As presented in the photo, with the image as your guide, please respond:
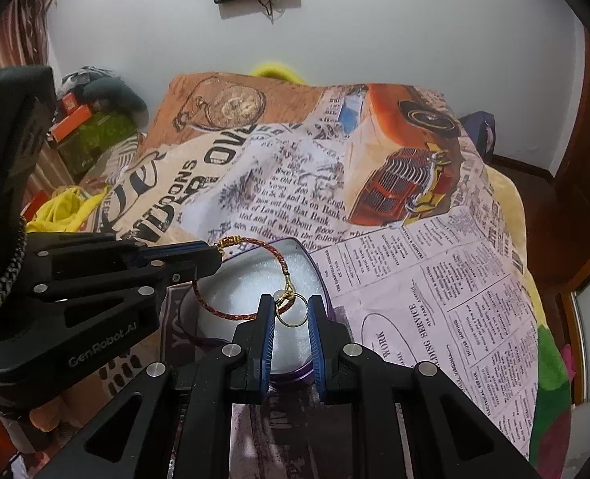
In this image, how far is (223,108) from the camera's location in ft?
1.511

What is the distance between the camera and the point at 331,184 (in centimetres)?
23.9

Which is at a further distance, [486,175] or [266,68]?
[266,68]

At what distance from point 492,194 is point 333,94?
0.503 m

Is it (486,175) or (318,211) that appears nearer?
(318,211)

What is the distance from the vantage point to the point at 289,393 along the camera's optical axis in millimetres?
128

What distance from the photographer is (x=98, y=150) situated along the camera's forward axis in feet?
2.913

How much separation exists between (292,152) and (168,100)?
0.490m

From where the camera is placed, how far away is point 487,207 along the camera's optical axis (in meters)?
0.234

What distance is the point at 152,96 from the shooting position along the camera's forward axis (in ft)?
3.954

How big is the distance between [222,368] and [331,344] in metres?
0.040

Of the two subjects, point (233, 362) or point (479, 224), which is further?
point (479, 224)

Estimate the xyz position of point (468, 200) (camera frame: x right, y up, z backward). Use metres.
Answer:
(0.203, 0.046, -0.232)

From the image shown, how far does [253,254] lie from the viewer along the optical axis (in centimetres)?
17.8

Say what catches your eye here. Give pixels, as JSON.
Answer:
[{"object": "small gold ring", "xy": [292, 312]}]

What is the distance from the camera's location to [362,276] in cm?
18.3

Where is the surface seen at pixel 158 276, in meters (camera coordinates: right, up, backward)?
(-0.064, -0.017, -0.101)

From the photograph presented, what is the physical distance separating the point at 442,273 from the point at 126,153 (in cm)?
110.9
